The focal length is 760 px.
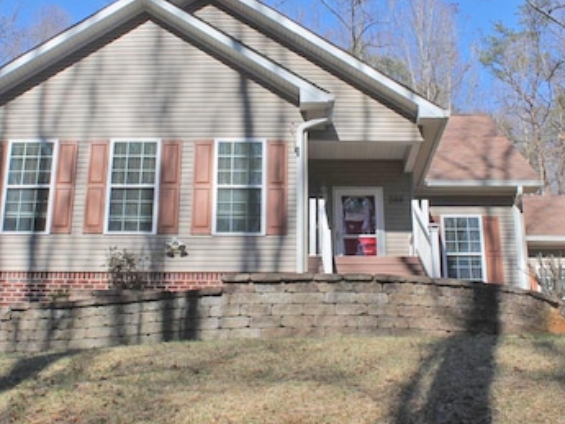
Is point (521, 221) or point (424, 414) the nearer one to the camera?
point (424, 414)

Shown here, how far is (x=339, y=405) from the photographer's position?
656 cm

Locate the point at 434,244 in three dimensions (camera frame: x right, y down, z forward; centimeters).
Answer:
(242, 51, 1222)

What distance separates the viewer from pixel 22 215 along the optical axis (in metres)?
12.1

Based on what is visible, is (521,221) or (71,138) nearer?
(71,138)

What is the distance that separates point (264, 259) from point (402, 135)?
3469 millimetres

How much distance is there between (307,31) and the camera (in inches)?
548

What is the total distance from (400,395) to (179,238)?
19.1 ft

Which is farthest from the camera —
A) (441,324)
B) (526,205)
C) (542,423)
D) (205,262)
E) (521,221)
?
(526,205)

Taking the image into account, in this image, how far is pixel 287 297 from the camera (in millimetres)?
9607

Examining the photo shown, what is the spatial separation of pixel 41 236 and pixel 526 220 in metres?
11.5

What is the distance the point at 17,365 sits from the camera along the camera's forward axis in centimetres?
851

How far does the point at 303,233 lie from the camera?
39.0 ft

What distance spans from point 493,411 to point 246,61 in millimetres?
7749

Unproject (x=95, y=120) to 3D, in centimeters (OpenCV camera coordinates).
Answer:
(-310, -152, 1246)

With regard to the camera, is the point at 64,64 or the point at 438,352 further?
the point at 64,64

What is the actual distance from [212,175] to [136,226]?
1432 millimetres

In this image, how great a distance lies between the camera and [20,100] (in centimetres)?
1257

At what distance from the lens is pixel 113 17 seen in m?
12.5

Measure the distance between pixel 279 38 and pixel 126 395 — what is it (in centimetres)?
892

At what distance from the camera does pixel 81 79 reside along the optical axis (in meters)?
12.6

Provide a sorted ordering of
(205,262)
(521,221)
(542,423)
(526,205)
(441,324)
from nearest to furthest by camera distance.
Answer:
(542,423), (441,324), (205,262), (521,221), (526,205)

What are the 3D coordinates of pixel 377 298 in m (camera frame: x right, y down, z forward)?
(1.19, 1.08, 9.67)
